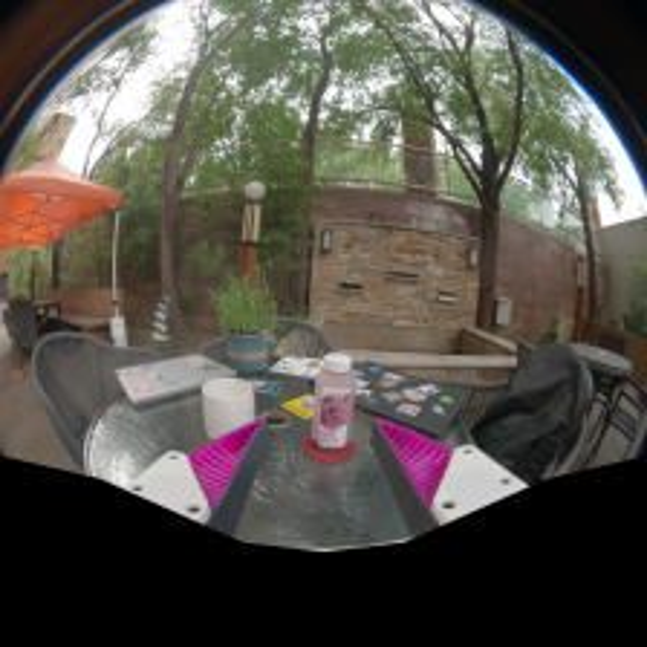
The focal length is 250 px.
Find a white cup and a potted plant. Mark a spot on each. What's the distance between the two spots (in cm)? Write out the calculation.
White cup: pixel (226, 402), depth ≈ 36.4 cm
Potted plant: pixel (246, 313), depth ≈ 71.3 cm
Gap in the image plane ≈ 16.9 cm
Depth gap = 71.3 - 36.4 = 34.9 cm
Straight-line distance = √(gap in the image plane² + depth gap²) = √(16.9² + 34.9²) = 38.8 cm
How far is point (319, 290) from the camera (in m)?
3.354
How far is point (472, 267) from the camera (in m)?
3.281
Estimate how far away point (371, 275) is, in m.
3.311
